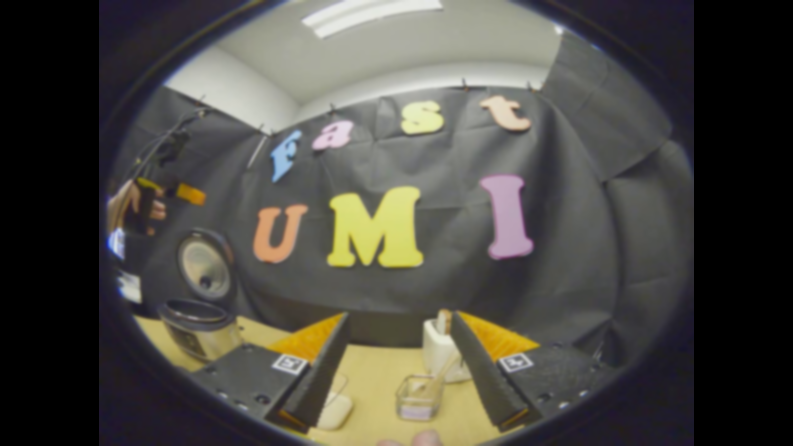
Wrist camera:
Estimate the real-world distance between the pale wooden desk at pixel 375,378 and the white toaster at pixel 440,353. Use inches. 8.7 inches
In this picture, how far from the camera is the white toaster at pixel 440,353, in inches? 13.6 inches
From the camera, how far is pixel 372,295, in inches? 25.1 inches
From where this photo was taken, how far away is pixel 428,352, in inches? 16.3 inches
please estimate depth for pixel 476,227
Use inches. 24.6 inches
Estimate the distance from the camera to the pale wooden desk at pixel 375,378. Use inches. 15.0 inches
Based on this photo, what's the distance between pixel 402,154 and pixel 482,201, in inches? 16.3 inches
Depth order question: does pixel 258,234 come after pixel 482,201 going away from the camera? Yes
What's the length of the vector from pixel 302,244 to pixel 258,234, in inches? 10.9 inches
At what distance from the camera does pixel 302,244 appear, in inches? 29.6 inches
